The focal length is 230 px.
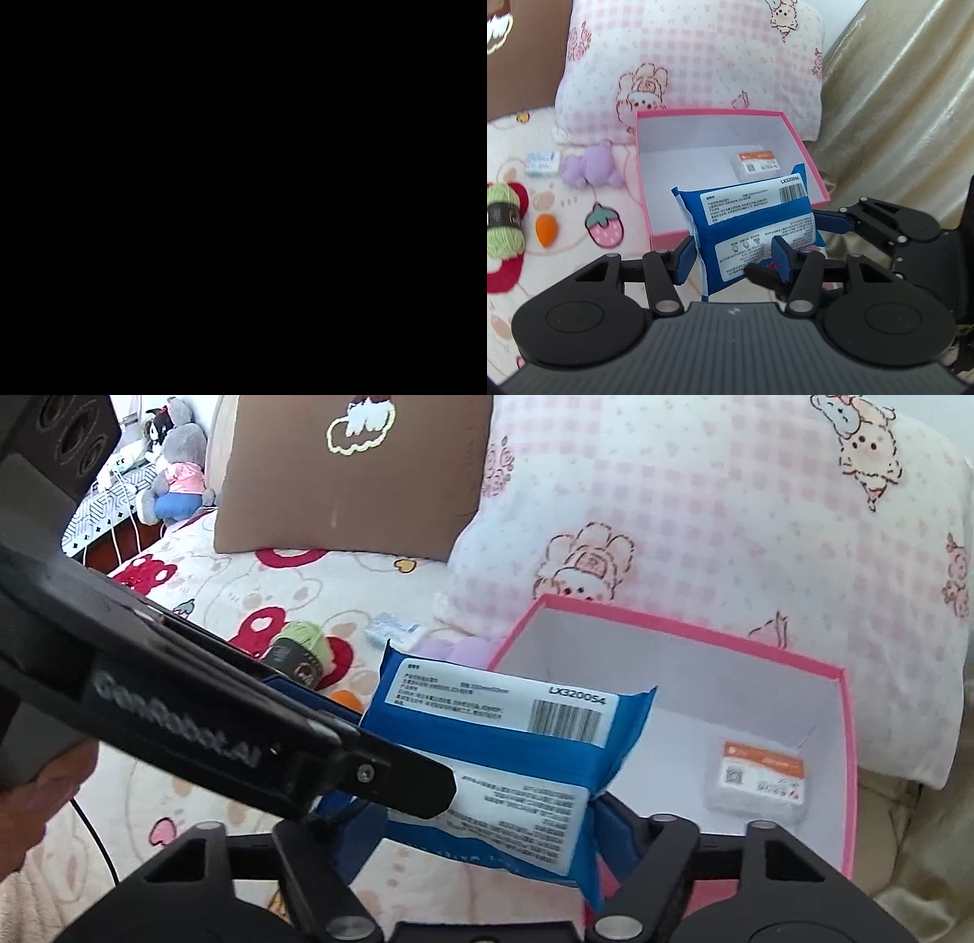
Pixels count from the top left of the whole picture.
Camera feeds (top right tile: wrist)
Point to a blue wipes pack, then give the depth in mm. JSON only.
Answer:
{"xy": [755, 228], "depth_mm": 151}

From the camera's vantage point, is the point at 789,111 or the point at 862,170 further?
the point at 862,170

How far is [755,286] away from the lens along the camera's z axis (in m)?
0.359

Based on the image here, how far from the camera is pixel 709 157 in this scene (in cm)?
46.3

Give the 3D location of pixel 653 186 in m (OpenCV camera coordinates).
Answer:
(-0.140, -0.003, 0.390)

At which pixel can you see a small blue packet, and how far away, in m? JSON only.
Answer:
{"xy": [542, 164], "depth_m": 0.307}

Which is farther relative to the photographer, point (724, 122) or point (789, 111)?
point (789, 111)

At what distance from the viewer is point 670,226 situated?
36.0cm

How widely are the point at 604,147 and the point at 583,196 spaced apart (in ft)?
0.315

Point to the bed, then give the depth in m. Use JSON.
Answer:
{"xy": [563, 243], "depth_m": 0.284}

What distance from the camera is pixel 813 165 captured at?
0.389 m

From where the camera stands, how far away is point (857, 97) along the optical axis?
2.000 feet

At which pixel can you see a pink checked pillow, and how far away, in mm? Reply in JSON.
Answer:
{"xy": [694, 61], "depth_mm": 391}

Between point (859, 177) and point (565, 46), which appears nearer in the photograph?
point (565, 46)

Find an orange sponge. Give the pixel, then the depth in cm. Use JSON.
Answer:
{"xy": [546, 232], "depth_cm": 26.1}

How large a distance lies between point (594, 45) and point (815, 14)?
50.5 cm

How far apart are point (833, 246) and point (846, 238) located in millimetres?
58

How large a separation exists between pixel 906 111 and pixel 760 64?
1.473ft

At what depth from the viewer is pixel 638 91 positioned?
1.212ft

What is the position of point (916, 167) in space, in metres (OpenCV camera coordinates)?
(0.501, -0.056, 0.467)

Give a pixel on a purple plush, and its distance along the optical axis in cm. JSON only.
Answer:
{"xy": [589, 167], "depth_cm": 32.8}

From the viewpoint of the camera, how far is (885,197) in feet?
1.849

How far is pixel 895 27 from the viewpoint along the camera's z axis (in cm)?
41.5
